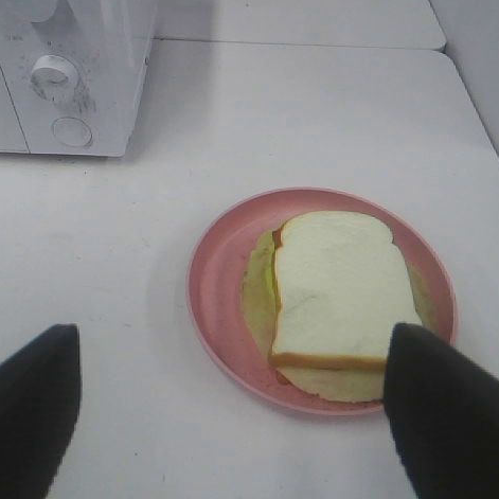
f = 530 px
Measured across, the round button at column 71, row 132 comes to 3.6cm.
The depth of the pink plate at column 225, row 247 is 46.1cm.
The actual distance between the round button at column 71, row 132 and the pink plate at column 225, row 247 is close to 18.3cm.
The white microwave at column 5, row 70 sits 44.9cm from the camera.
